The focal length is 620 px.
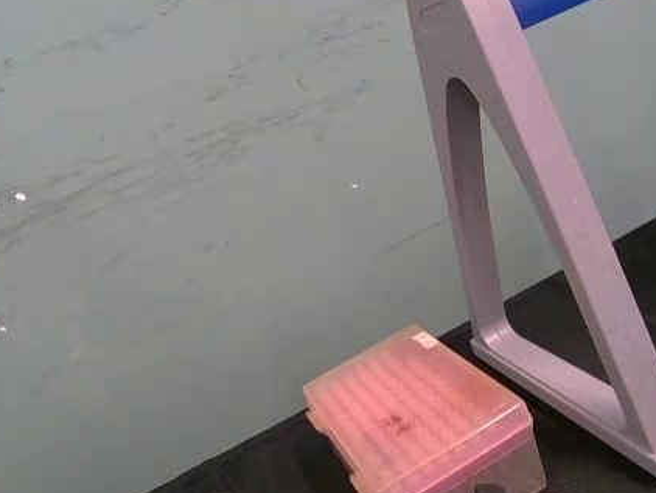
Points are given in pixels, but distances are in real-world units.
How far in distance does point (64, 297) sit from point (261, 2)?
0.36m

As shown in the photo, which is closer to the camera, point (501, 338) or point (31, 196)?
point (501, 338)

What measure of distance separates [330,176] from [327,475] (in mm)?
393

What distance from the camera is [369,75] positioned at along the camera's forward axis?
679 millimetres

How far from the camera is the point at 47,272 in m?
0.63

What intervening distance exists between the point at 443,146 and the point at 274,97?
366 millimetres

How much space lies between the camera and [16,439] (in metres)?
0.67

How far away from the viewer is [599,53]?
2.445 feet

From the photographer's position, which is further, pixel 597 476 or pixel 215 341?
pixel 215 341

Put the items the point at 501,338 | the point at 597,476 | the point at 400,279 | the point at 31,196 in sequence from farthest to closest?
the point at 400,279, the point at 31,196, the point at 501,338, the point at 597,476

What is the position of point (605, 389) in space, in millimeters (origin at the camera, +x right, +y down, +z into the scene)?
(138, 71, 301)

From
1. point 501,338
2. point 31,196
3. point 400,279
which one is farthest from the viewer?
point 400,279

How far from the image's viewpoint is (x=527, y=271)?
2.596ft

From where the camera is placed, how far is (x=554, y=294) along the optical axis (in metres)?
0.42

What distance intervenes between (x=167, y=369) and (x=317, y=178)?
275 millimetres

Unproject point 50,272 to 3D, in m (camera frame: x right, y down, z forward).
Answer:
(-0.285, 0.027, 0.633)

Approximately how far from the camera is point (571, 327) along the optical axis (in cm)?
38.5

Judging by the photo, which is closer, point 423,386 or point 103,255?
point 423,386

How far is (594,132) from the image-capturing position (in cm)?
77.3

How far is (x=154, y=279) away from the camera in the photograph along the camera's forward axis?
666 millimetres

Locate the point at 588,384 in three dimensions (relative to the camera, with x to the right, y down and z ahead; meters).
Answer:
(0.133, 0.071, 0.309)

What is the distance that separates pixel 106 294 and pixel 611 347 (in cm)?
53.5
